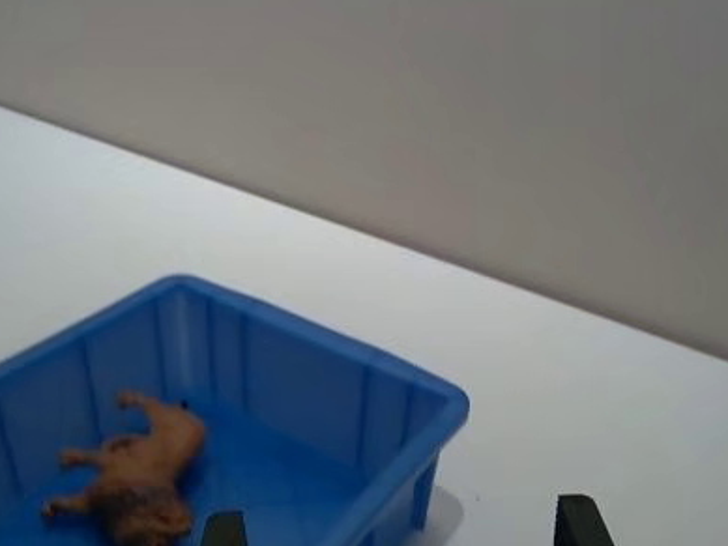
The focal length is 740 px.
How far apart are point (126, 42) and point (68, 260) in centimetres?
24.8

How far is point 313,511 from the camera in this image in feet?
1.13

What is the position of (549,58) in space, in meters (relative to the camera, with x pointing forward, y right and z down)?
(0.488, 0.120, -0.138)

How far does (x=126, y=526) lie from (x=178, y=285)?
5.22 inches

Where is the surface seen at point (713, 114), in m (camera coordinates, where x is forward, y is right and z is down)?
(0.448, 0.211, -0.095)

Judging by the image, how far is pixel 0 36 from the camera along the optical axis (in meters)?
0.78

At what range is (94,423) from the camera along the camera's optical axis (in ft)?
1.18

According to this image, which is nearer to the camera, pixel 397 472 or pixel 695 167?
pixel 397 472

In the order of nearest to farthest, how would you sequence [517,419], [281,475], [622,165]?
[281,475]
[517,419]
[622,165]

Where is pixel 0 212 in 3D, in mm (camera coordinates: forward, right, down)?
(597, -289, -48)

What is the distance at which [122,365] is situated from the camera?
14.39 inches

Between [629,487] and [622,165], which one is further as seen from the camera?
[622,165]

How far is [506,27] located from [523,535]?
0.32 metres

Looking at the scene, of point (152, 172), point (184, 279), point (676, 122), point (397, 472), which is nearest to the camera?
point (397, 472)

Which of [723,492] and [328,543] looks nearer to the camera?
[328,543]

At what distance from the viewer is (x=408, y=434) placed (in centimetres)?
33.7

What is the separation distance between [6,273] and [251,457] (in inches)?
10.16

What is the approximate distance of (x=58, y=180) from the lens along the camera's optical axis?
0.66 metres

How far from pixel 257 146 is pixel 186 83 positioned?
0.09 metres

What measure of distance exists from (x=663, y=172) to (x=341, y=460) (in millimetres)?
283

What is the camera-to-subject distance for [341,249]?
582mm

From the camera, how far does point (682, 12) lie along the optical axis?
0.43m

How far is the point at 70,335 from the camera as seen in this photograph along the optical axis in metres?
0.34
